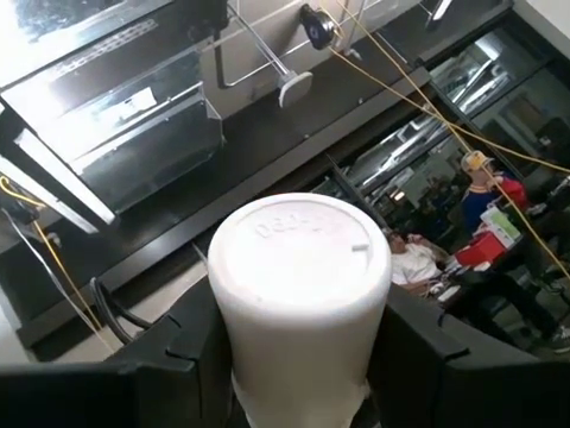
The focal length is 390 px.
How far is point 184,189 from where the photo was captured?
3.243 meters

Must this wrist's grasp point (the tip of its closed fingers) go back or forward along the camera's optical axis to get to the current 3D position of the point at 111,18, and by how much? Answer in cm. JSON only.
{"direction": "forward", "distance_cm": 169.7}

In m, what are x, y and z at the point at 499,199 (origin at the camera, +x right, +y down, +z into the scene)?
(1.469, -0.101, 2.707)

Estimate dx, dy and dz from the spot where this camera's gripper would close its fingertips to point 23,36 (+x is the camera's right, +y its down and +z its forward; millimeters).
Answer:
(-1145, -792, 1476)

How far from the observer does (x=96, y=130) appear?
2268 millimetres

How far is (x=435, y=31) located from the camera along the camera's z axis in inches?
149.84

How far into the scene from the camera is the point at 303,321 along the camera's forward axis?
0.069m

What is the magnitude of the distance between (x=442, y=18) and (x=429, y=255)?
7.677 feet

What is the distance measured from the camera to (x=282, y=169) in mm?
3377

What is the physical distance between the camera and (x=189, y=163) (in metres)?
3.079

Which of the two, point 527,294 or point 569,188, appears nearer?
point 569,188

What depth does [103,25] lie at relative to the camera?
180.9cm

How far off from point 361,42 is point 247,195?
189.0cm

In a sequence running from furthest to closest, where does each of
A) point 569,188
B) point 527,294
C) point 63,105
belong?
point 527,294, point 569,188, point 63,105

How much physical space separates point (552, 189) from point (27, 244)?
396.8cm

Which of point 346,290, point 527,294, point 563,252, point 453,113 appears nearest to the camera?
point 346,290

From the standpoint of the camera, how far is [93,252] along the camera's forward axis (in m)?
3.071

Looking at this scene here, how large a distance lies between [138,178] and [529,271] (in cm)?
308.0

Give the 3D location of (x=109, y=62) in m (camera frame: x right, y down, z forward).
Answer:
(-0.938, -0.810, 1.985)

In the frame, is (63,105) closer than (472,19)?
Yes

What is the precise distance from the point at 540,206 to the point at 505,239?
0.415 meters

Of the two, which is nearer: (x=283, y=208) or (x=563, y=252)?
(x=283, y=208)

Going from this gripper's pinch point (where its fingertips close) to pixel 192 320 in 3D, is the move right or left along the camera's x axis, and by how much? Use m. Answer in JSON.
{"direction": "left", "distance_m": 0.021}

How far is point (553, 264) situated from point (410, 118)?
175.9cm

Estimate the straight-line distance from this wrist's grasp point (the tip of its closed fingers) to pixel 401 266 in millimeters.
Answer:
3410

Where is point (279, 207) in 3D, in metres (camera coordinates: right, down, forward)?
(-0.001, -0.001, 0.088)

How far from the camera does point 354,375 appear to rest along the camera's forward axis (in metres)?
0.084
